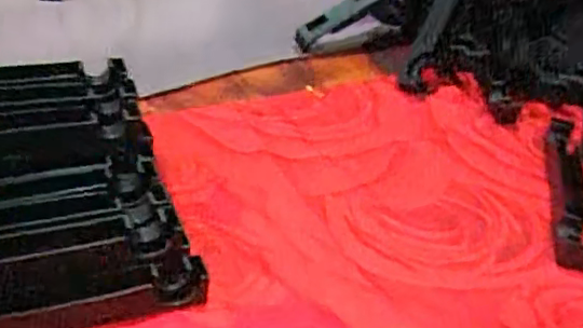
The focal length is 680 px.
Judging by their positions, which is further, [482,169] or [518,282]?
[482,169]

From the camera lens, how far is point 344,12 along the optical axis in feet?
2.687

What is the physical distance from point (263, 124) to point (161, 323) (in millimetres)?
268

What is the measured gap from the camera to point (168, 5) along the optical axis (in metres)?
1.068

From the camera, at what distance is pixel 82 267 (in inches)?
17.57

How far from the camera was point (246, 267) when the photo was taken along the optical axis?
53.1cm

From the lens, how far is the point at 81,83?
1.763ft

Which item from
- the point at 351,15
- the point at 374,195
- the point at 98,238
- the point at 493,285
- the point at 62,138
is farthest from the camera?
the point at 351,15

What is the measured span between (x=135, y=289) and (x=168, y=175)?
0.144 m

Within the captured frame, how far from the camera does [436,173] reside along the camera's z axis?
0.661m

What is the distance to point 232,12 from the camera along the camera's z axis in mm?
1083

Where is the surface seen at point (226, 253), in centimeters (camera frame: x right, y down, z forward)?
(-5.2, 7.1, 53.7)

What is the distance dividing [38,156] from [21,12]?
53.1cm

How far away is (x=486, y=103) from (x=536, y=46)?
89 millimetres

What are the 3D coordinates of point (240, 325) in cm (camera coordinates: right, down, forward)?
(-3.7, 11.5, 48.2)

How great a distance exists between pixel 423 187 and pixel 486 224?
0.064 m

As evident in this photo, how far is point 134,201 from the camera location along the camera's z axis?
1.614 feet

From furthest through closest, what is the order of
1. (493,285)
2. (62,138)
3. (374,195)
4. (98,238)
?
(374,195) → (493,285) → (62,138) → (98,238)

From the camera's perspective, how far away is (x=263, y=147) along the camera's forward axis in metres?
0.668

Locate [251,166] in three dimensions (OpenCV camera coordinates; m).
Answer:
(-0.038, 0.003, 0.642)

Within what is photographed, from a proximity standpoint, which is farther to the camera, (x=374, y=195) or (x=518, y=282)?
(x=374, y=195)

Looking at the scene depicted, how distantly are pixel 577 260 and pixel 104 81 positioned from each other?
41.7cm

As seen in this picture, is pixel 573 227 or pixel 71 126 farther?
pixel 573 227
